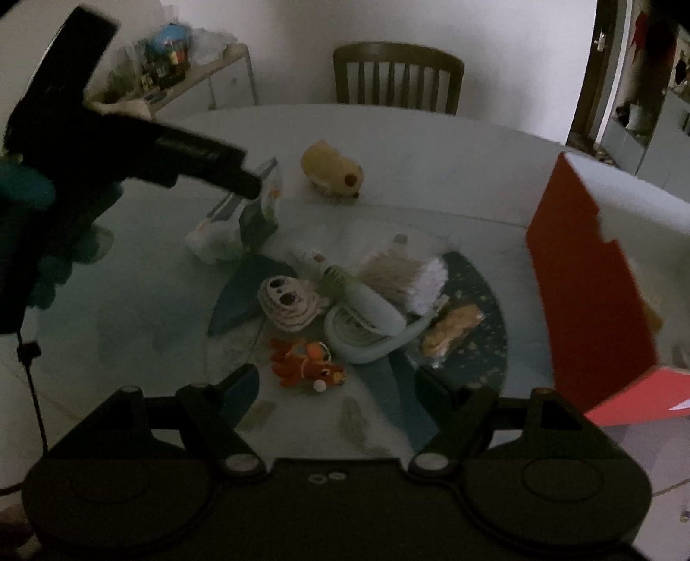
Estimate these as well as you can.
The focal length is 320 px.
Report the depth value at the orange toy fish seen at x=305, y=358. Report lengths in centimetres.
21.3 cm.
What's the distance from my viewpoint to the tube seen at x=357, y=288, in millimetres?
222 mm.
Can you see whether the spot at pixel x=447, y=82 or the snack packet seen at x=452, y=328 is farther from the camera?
The spot at pixel x=447, y=82.
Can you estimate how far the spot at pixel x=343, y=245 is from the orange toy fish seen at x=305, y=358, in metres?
0.126 m.
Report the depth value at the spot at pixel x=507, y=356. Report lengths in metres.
0.223 m.
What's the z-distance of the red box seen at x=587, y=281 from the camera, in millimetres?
178 mm.
